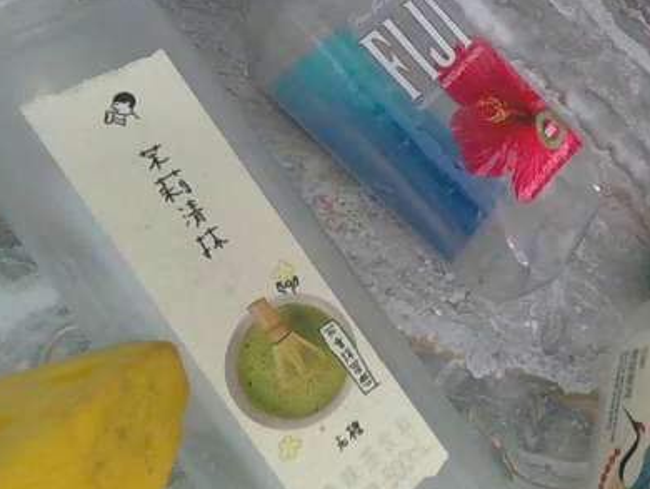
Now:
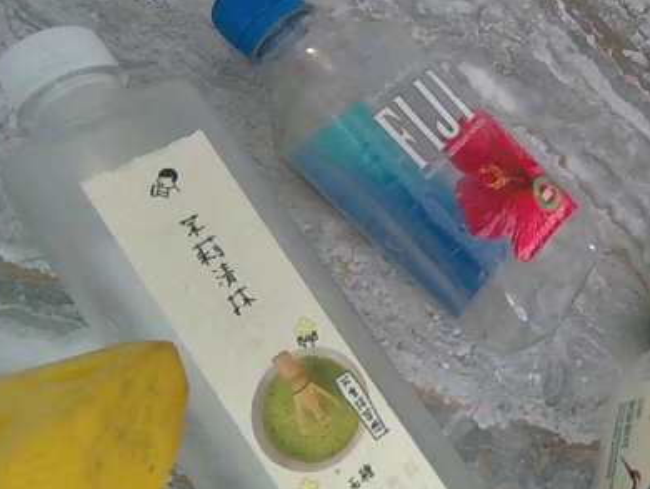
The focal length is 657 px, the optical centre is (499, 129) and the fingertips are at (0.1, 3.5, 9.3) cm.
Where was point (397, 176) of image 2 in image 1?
[387, 107]
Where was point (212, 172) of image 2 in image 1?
[176, 98]
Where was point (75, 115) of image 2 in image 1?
[15, 30]
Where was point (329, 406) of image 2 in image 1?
[312, 358]
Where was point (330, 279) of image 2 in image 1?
[313, 220]
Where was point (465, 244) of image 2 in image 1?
[462, 183]
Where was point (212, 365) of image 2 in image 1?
[180, 314]
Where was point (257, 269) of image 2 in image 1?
[230, 208]
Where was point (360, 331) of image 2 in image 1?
[346, 276]
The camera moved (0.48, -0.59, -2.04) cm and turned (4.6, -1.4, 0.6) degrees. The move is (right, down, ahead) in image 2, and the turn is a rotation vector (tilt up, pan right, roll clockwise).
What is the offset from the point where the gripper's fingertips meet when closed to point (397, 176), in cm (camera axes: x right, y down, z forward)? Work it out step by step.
Match in image 1: (387, 107)
Lens distortion: small
Without the rotation = (387, 107) rotated by (-4.6, 1.4, -0.6) degrees = (403, 161)
Parallax in y = 161 − 176 = -15 px
Pixels from centre = 161 − 129 = 32 px
Depth = (focal length × move down − pixels from centre × move ahead) / parallax = (657 × (-0.59) − 32 × (-2.04)) / (-15) = (-387.63 − (-65.28)) / (-15) = -322.35 / (-15) = 21.5 cm
Right of the camera = (x − centre x) × depth / focal length = (397 − 499) × 21.5 / 657 = -3.3 cm
Down from the camera = (y − centre y) × depth / focal length = (176 − 129) × 21.5 / 657 = 1.5 cm
Offset = (right, down, depth) − fingertips = (-3.3, 1.5, 21.5) − (0.1, 3.5, 9.3) = (-3.4, -2.0, 12.2) cm
Between the fingers? no
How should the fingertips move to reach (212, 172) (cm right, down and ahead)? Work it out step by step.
Match in image 1: (176, 98)
Lens distortion: small
Without the rotation = (176, 98) rotated by (-4.6, 1.4, -0.6) degrees = (196, 154)
Parallax in y = 154 − 172 = -18 px
Pixels from centre = 154 − 129 = 25 px
Depth = (focal length × move down − pixels from centre × move ahead) / parallax = (657 × (-0.59) − 25 × (-2.04)) / (-18) = (-387.63 − (-51)) / (-18) = -336.63 / (-18) = 18.7 cm
Right of the camera = (x − centre x) × depth / focal length = (212 − 499) × 18.7 / 657 = -8.2 cm
Down from the camera = (y − centre y) × depth / focal length = (172 − 129) × 18.7 / 657 = 1.2 cm
Offset = (right, down, depth) − fingertips = (-8.2, 1.2, 18.7) − (0.1, 3.5, 9.3) = (-8.3, -2.3, 9.4) cm
Between the fingers? no
